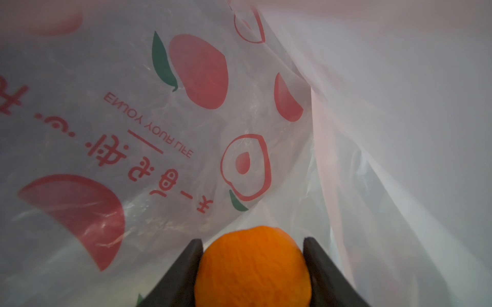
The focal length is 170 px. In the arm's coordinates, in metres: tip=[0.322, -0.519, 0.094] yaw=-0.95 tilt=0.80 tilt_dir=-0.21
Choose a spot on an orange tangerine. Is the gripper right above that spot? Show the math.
Orange tangerine: at (253, 265)
Going straight down, the gripper lands at: (247, 248)
Offset right in the image ≈ -0.013 m (as if seen from straight overhead; perspective puts the point's pixel right of the landing spot)
Offset up in the image ≈ 0.006 m (as if seen from straight overhead; perspective puts the point's pixel below the landing spot)
Image right, in the arm's axes = (cos(yaw), sin(yaw)) = (cos(-0.95), sin(-0.95)) = (0.582, -0.813)
Image up, in the arm's axes = (-sin(yaw), cos(yaw)) = (0.813, 0.582)
Move = offset right · image right + offset up · image up = -0.013 · (0.582, -0.813) + 0.006 · (0.813, 0.582) = (-0.003, 0.014) m
Goal = tip + move = (0.322, -0.519) + (-0.003, 0.014) = (0.319, -0.505) m
Length of the move = √((-0.003)² + 0.014²) = 0.014 m
Lined up (within 0.02 m)? 0.014 < 0.02, so yes
